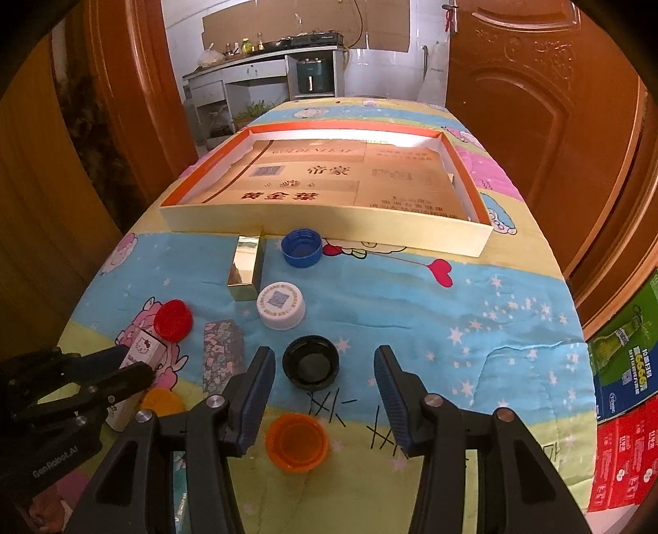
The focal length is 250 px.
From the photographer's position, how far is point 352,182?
9.65 inches

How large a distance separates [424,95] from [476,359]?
168.3 centimetres

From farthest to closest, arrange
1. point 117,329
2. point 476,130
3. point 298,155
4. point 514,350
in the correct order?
point 476,130 > point 298,155 > point 117,329 > point 514,350

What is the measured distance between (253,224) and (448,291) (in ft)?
0.54

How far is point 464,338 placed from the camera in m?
0.14

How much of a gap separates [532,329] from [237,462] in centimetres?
21.4

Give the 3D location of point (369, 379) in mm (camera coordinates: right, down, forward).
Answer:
(24, 52, 133)

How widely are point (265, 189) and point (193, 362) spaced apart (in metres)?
0.18

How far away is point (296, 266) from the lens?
0.18 metres

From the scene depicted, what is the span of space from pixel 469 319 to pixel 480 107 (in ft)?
2.97

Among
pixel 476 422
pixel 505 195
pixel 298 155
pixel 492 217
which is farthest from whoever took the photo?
pixel 298 155

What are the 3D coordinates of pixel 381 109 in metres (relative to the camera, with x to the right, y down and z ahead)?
(0.130, -0.420, 0.478)

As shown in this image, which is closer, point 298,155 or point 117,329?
point 117,329

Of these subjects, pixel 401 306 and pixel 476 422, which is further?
pixel 401 306

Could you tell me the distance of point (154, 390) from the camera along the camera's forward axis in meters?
0.12

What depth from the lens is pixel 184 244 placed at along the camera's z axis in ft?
0.70

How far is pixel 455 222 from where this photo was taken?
160 mm

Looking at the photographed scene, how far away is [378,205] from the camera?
0.21 m

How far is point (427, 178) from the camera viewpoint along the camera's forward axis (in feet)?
0.82

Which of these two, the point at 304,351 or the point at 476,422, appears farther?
the point at 304,351

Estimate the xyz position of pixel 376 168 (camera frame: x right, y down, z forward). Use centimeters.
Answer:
(5.9, -13.8, 26.7)

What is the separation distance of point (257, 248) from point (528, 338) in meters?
0.21

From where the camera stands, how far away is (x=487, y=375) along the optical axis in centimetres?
12.5
